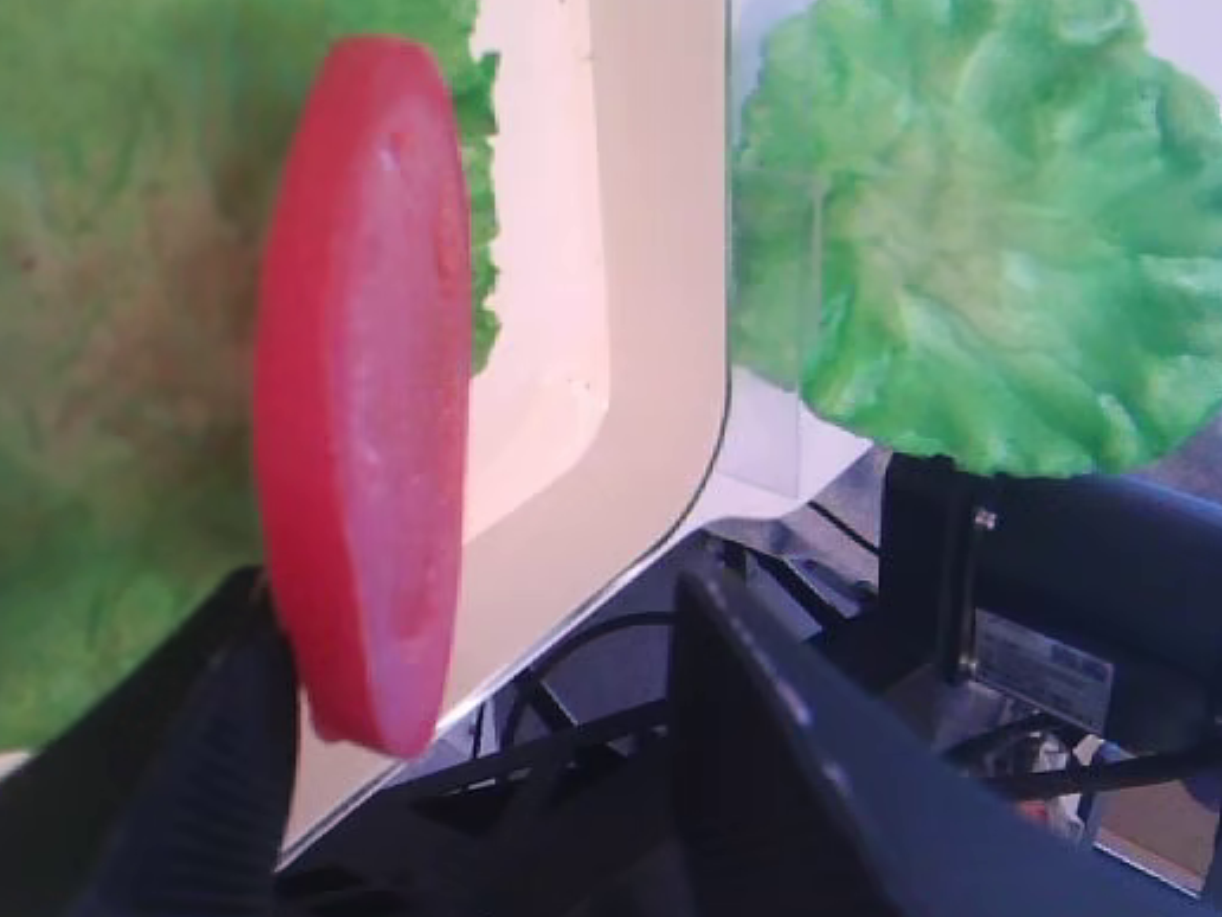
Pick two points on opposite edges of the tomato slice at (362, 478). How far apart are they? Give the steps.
True size ≈ 7.0 cm
Endpoints: (362, 36), (362, 747)
Apparent size = 747 - 36 = 711 px
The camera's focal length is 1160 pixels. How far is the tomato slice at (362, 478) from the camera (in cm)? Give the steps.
Distance = focal length × true size / apparent size = 1160 × 7.0 / 711 = 11.4 cm
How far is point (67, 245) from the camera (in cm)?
13.2
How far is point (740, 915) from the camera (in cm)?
9.7
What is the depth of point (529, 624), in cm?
22.7
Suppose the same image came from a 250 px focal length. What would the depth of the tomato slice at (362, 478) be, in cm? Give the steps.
Distance = focal length × true size / apparent size = 250 × 7.0 / 711 = 2.5 cm
